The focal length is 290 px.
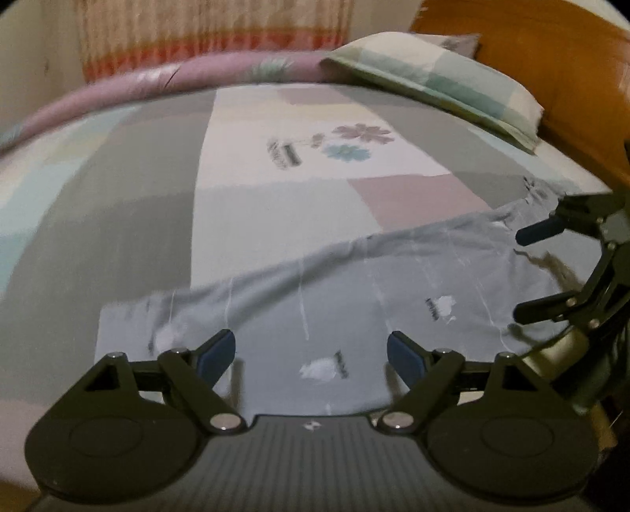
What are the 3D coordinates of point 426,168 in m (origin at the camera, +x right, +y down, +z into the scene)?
(0.167, -0.142, 0.392)

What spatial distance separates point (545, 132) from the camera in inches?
29.01

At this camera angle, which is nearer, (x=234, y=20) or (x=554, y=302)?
(x=554, y=302)

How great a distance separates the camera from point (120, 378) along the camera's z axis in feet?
0.237

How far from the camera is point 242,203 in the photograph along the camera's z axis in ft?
0.960

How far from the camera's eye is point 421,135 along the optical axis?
19.84 inches

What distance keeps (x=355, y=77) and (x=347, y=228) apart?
84.3 centimetres

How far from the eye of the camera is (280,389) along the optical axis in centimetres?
15.7

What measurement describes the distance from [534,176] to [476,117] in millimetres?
301

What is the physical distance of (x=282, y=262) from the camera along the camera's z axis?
230 millimetres

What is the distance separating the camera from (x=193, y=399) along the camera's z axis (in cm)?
6.8

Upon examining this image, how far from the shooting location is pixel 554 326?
0.620 feet

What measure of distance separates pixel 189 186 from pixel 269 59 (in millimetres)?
741

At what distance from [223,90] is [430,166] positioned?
0.657 metres

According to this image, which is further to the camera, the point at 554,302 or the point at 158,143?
the point at 158,143

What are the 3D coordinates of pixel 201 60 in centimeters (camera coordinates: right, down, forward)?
(-37.6, -69.0, 76.2)

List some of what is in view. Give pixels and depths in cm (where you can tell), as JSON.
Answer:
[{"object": "mauve rolled quilt", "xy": [221, 71], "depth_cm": 74.9}, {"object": "checked pillow", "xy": [440, 75], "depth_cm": 64.9}, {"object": "wooden headboard", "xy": [551, 66]}, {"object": "bed", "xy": [149, 189], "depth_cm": 31.2}]

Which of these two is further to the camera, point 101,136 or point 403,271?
point 101,136
